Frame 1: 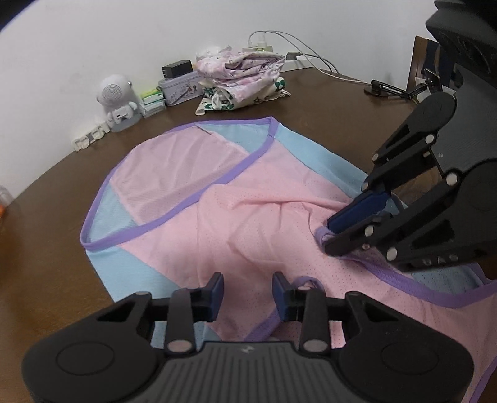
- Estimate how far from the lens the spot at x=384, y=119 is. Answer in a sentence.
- The depth is 32.9 cm.
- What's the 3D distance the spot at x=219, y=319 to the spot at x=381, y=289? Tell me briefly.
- 12.5 cm or so.
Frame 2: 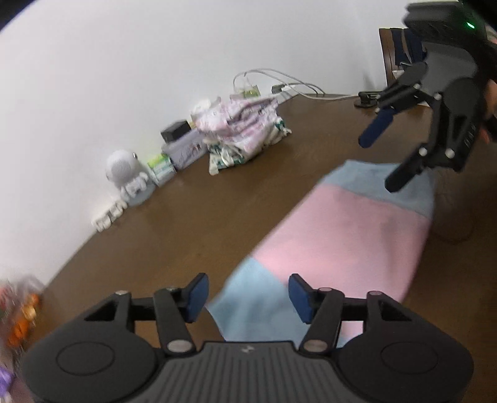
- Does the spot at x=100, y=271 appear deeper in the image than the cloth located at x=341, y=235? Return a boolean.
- true
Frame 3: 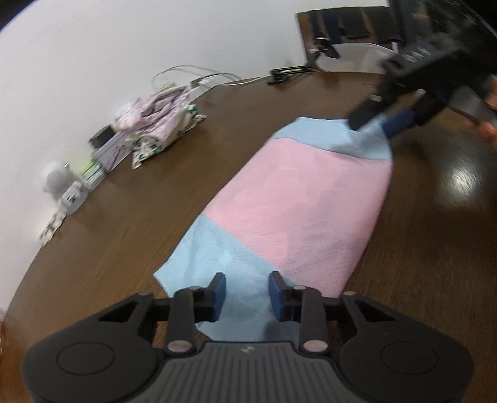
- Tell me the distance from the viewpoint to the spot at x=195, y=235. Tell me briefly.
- 21.2 cm or so.
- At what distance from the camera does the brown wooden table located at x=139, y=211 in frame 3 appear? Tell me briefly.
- 31.3 cm from the camera.
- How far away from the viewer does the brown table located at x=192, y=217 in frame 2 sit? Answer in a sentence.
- It's 37.5 cm away.
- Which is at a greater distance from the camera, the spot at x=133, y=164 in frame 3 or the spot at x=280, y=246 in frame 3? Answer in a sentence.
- It would be the spot at x=133, y=164 in frame 3.
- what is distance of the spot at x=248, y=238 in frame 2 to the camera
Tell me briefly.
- Looks like 29.2 cm.
